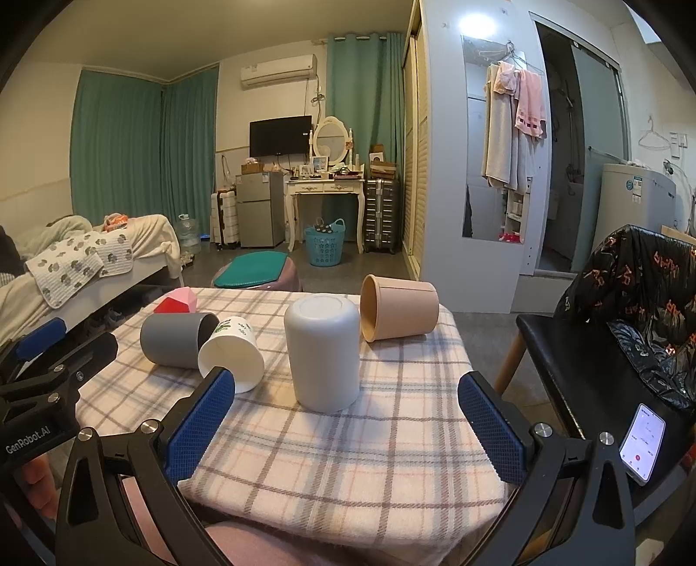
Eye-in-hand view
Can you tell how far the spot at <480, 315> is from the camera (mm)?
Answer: approximately 1480 mm
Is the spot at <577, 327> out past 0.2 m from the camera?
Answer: yes
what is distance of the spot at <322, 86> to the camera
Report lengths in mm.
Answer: approximately 2300 mm
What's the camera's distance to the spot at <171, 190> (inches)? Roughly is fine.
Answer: approximately 119 in
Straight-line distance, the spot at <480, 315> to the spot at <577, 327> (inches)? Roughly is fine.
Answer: approximately 40 in
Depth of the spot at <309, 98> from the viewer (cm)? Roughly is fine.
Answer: approximately 237 cm
